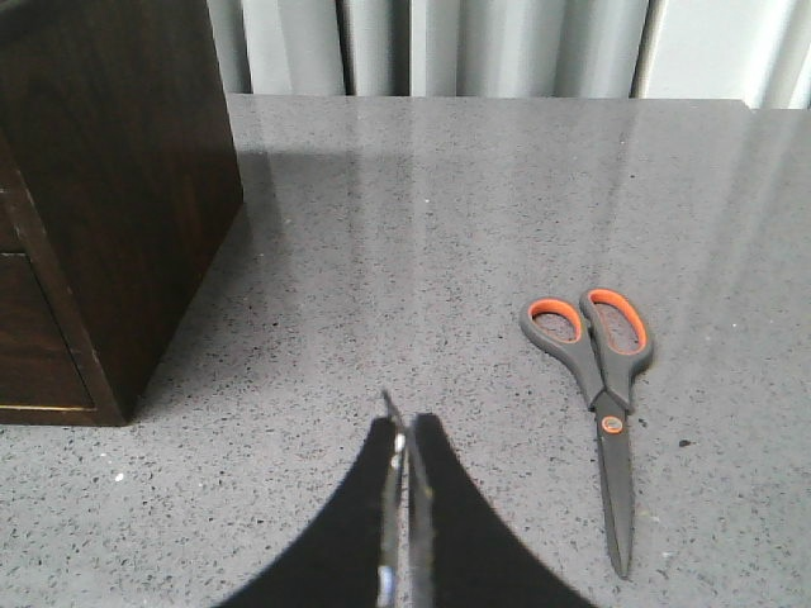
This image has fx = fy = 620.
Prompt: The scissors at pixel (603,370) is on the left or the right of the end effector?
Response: Right, I think.

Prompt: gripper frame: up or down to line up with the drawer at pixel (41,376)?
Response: To aim directly at the drawer at pixel (41,376), the end effector must shift, in its own frame, down.

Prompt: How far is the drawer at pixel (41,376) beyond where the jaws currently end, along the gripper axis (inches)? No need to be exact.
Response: 7 inches.

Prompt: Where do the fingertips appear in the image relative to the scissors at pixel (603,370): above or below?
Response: In the image, the fingertips are below the scissors at pixel (603,370).

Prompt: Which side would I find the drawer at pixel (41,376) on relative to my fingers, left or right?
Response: For the drawer at pixel (41,376), it's left.

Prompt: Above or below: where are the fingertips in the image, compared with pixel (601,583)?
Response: The fingertips appear above pixel (601,583) in the image.

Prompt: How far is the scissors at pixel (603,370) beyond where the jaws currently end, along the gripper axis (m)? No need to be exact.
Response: 0.22 meters in the pointing direction.

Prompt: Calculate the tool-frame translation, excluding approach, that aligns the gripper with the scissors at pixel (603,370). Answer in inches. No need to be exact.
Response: Move the gripper 4 inches right and 4 inches down.

